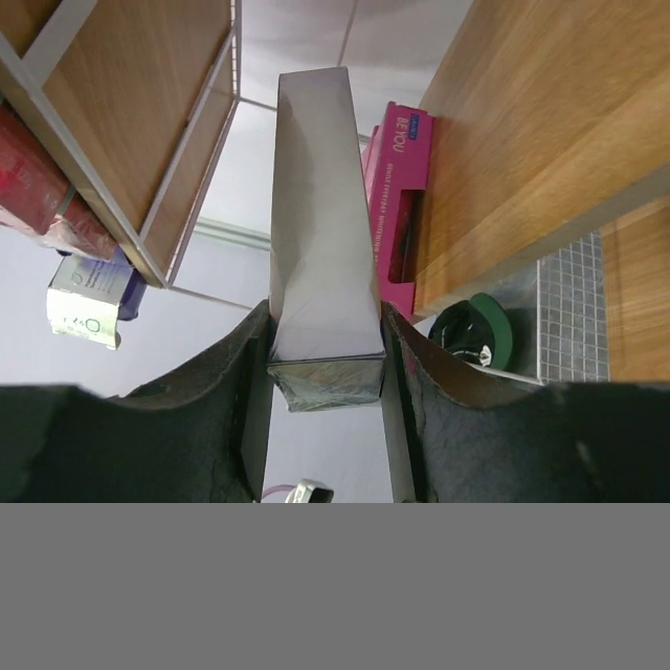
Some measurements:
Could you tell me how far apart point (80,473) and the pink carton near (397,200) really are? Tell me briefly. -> Looks like 8.7 in.
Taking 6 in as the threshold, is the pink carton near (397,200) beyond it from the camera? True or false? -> True.
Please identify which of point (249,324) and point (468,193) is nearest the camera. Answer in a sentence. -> Point (249,324) is closer.
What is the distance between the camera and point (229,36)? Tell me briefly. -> Estimated at 12.0 in.
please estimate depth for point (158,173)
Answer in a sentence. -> It's 9.4 in away.
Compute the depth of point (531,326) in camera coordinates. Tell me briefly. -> 20.3 in.
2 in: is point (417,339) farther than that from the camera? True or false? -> True.
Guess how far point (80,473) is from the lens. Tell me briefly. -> Estimated at 1.4 in.
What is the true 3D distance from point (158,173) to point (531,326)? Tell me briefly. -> Approximately 18.5 in.
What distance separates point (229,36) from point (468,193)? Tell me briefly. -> About 9.1 in apart.
